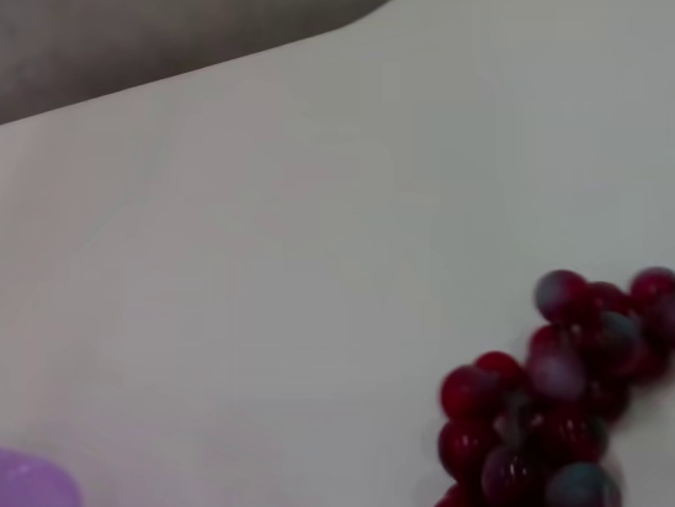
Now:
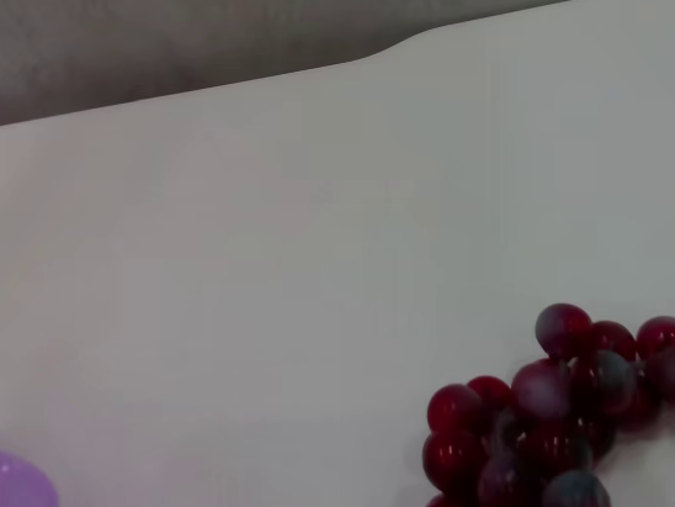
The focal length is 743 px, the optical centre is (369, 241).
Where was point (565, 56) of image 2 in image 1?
[553, 3]
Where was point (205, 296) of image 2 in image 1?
[209, 283]
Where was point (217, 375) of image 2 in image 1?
[228, 360]
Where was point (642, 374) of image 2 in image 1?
[645, 328]
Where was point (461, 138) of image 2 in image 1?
[452, 99]
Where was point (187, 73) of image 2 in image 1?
[174, 57]
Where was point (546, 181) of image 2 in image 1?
[541, 136]
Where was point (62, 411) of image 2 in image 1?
[80, 408]
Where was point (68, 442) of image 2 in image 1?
[88, 438]
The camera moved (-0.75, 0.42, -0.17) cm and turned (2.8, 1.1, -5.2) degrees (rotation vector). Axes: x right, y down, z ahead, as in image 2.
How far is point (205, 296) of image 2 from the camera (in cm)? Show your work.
Match in image 1: (209, 283)
Lens distortion: small
Without the rotation = (209, 283) rotated by (-2.8, -1.1, 5.2) degrees = (189, 304)
Shift in x = 189 - 205 = -16 px
Pixels from centre = 189 - 369 = -180 px
Depth = (focal length × move right - pixels from centre × move ahead) / shift = (743 × (-0.75) - (-180) × (-0.17)) / (-16) = (-557.25 - 30.6) / (-16) = -587.85 / (-16) = 36.7 cm
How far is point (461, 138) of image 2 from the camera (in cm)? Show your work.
Match in image 1: (452, 99)
Lens distortion: small
Without the rotation = (452, 99) rotated by (-2.8, -1.1, 5.2) degrees = (448, 144)
Shift in x = 448 - 461 = -13 px
Pixels from centre = 448 - 369 = 79 px
Depth = (focal length × move right - pixels from centre × move ahead) / shift = (743 × (-0.75) - 79 × (-0.17)) / (-13) = (-557.25 - (-13.43)) / (-13) = -543.82 / (-13) = 41.8 cm
